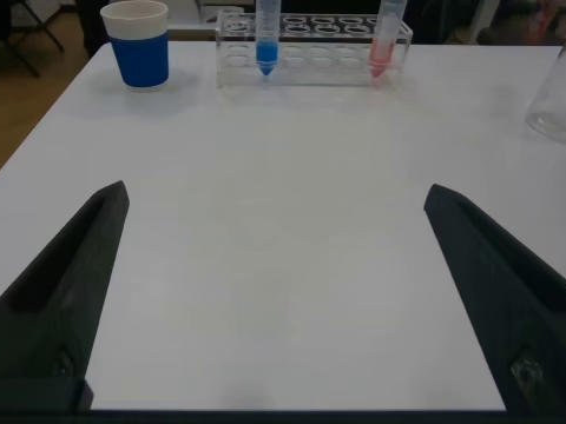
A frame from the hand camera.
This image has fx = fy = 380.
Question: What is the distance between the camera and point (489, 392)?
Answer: 9.0 in from the camera.

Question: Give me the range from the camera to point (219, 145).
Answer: The camera is 15.5 in from point (219, 145).

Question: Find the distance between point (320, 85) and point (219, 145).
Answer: About 7.5 in, straight-line.

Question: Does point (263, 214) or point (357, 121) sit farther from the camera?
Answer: It would be point (357, 121).

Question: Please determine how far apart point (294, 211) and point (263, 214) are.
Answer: I'd say 1.1 in.

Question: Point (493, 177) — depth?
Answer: Estimated at 15.2 in.

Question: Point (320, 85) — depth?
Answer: Roughly 20.1 in from the viewpoint.

